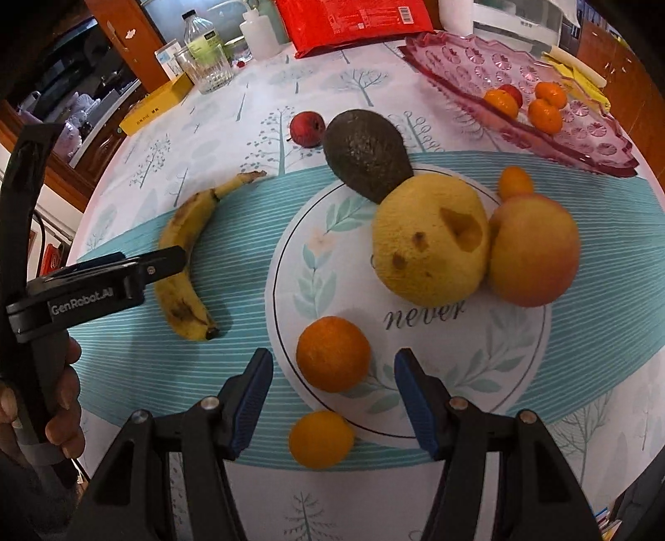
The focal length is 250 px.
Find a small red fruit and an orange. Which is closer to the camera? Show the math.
Small red fruit: pixel (308, 126), depth ≈ 19.1 cm
Orange: pixel (333, 352), depth ≈ 11.9 cm
Compare the depths: 11.9 < 19.1
Closer: orange
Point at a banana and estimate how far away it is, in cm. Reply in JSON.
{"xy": [183, 308], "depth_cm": 15.1}
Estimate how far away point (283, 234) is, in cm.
18.5
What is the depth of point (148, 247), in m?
0.216
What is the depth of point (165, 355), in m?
0.172
